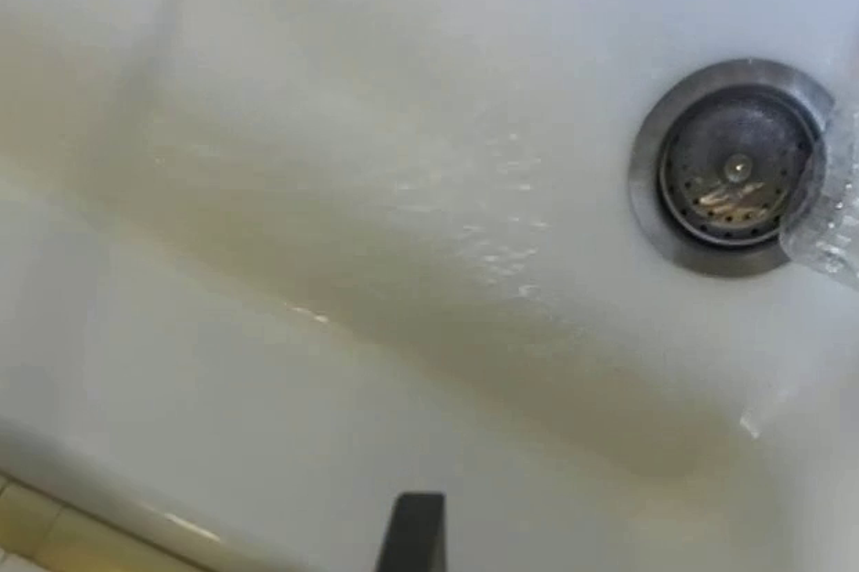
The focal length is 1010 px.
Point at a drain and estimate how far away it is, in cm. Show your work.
Pixel: (725, 154)
Opposite edges: (679, 264), (779, 64)
Size in pixels = sqrt((779 - 679)**2 + (264 - 64)**2) = 224 px
Actual size ~ 10.9 cm
Depth = focal length * actual size / size in pixels = 1010 * 10.9 / 224 = 49.1 cm
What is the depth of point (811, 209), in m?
0.488
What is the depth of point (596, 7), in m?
0.483
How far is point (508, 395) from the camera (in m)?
0.579
